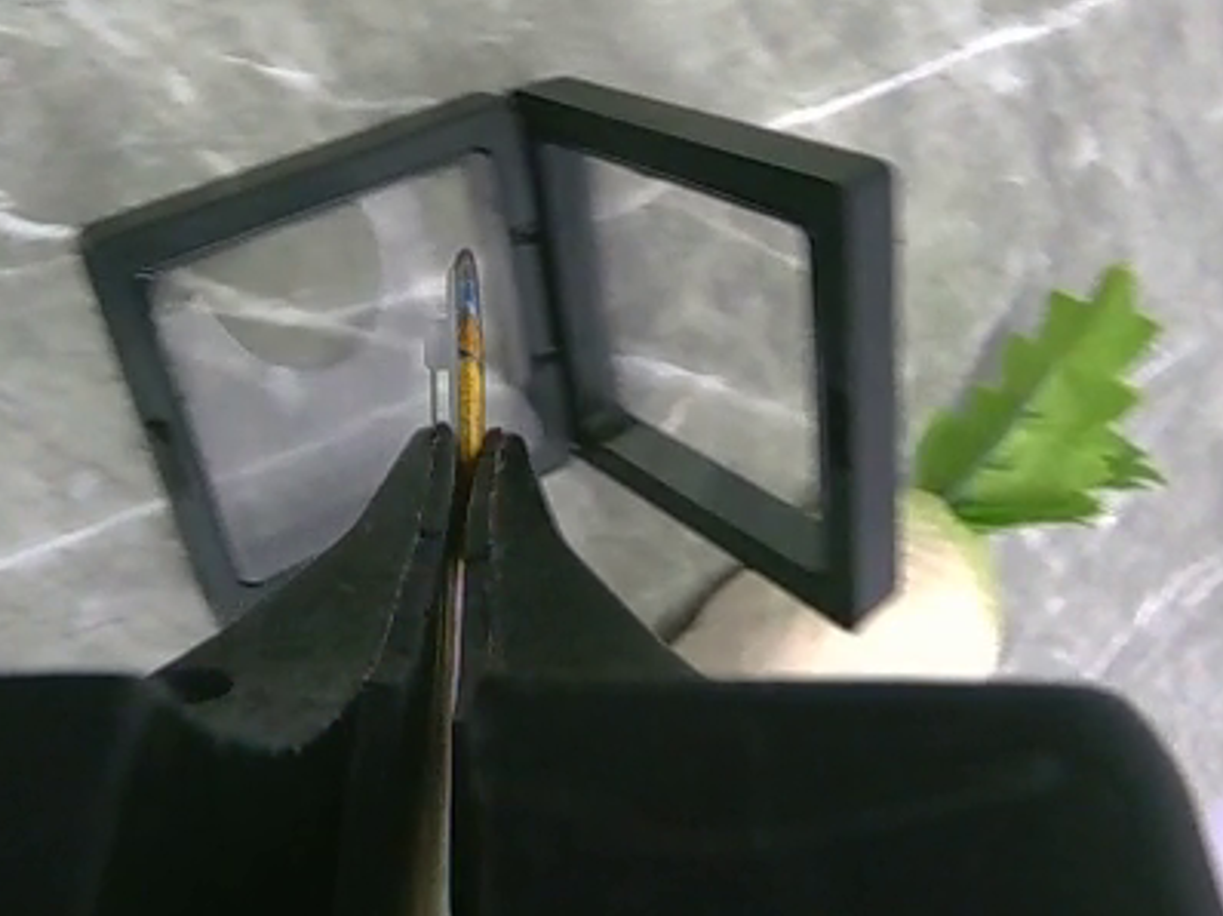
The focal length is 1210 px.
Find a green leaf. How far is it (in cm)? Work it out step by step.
Pixel: (1027, 453)
Edge pixels: (975, 526), (1157, 335)
Size in pixels = sqrt((1157 - 975)^2 + (526 - 335)^2) = 264 px
Real size: about 5.5 cm
Distance from the camera = focal length * real size / size in pixels = 1210 * 5.5 / 264 = 25.2 cm
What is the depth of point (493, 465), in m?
0.129
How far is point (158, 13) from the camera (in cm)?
16.4
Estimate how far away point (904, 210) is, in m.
0.255
